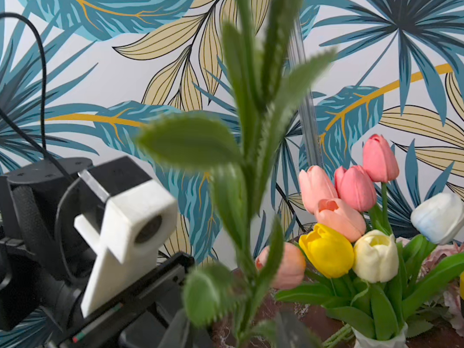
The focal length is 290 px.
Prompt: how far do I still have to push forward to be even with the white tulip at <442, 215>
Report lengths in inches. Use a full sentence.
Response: The forward distance from the fingertips along the approach axis to the white tulip at <442, 215> is 5.4 inches.

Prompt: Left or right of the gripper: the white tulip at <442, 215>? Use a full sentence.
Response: With respect to the fingers, the white tulip at <442, 215> is located on the right.

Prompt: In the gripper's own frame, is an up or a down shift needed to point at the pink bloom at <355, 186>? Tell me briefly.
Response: Go down.

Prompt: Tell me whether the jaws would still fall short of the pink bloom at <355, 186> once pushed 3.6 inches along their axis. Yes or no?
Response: yes

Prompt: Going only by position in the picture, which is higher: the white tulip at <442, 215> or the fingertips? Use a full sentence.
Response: In the picture, the white tulip at <442, 215> appears higher than the fingertips.

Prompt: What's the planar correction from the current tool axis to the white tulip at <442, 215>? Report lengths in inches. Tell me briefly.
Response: Move the gripper 6.8 inches right and 2.5 inches down.

